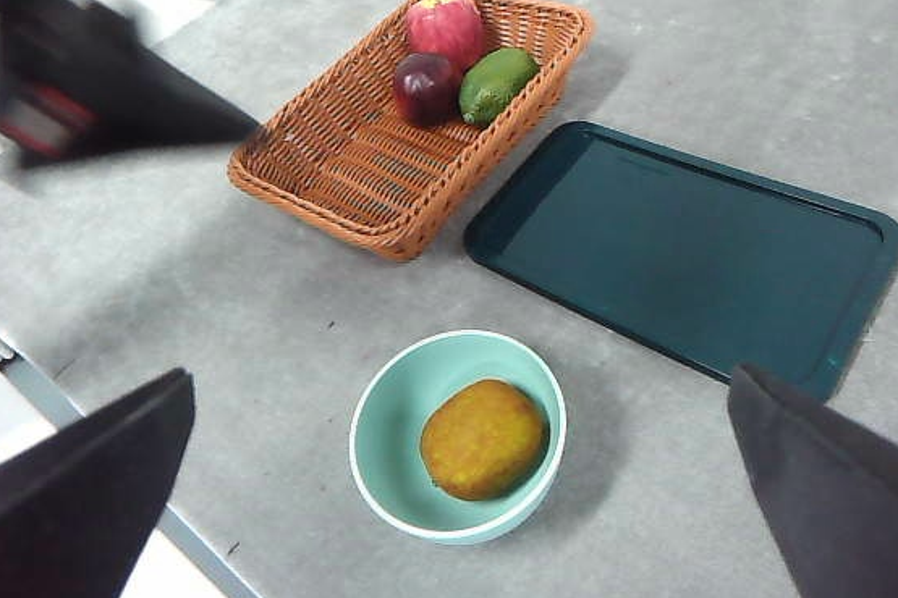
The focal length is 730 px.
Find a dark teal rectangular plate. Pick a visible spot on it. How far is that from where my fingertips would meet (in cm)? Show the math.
Where the fingertips would meet: at (467, 389), depth ≈ 12.3 cm
Dark teal rectangular plate: at (685, 251), depth ≈ 50.3 cm
Ahead = object depth − fingertip depth = 50.3 − 12.3 = 38.0 cm
Right of the fingertips ≈ 15.3 cm
Down from the fingertips ≈ -0.4 cm
Distance = √(ahead² + right² + down²) = √(38.0² + 15.3² + (-0.4)²) = 41.0 cm
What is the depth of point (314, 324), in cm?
53.1
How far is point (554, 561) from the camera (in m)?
0.393
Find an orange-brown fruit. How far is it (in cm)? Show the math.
Pixel: (482, 438)
Edge pixels: (434, 482), (533, 399)
Size in pixels = √((533 − 434)² + (482 − 399)²) = 129 px
Real size ≈ 7.1 cm
Distance from the camera = focal length × real size / size in pixels = 730 × 7.1 / 129 = 40.2 cm
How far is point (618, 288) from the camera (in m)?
0.493
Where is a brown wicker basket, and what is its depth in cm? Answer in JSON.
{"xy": [353, 162], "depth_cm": 62.8}
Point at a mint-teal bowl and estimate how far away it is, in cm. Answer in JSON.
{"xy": [397, 398], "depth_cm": 44.3}
